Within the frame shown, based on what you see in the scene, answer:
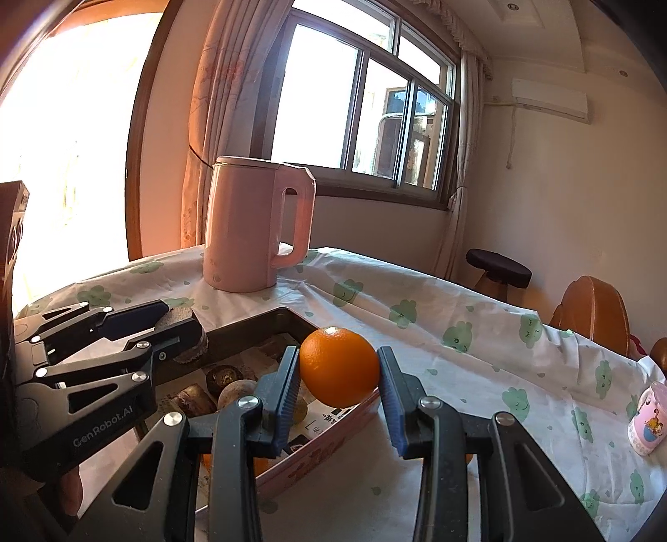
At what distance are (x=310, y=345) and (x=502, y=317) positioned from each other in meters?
0.34

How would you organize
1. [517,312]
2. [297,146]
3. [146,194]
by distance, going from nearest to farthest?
[517,312] → [146,194] → [297,146]

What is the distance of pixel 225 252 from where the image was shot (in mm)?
377

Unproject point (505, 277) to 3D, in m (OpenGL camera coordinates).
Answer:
(1.280, 0.075, -1.635)

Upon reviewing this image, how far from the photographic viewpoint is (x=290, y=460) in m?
0.13

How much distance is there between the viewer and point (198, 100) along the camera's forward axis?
2.123 ft

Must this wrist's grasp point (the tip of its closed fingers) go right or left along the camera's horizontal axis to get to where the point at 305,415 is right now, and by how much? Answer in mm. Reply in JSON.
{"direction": "left", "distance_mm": 28}

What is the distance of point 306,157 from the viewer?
125.0cm

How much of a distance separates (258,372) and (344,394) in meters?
0.18

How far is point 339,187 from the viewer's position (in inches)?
52.90

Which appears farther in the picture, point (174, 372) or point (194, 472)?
point (174, 372)

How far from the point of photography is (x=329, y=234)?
1.44 m

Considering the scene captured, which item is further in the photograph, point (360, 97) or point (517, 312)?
point (360, 97)

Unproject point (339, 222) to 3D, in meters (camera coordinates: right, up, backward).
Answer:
(0.018, 0.377, -1.454)

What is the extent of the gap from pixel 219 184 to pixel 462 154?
2173 mm

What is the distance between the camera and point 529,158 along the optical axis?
1.62 meters

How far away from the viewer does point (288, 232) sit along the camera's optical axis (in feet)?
4.16

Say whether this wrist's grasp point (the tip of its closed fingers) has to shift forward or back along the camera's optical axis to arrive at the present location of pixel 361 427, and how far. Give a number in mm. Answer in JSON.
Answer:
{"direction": "forward", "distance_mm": 71}

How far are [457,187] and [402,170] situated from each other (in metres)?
0.67

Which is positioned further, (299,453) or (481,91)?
(481,91)

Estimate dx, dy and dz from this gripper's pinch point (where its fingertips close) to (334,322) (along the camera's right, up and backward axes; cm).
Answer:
(-0.3, -1.2, -22.2)

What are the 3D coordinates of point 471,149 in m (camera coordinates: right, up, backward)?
(1.181, 1.209, -1.770)

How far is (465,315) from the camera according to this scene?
349 millimetres

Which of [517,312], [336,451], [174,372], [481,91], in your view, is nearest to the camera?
[336,451]

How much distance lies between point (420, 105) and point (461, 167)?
0.65 metres

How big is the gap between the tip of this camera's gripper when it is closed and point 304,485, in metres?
0.11

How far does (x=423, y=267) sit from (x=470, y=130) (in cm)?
133.2
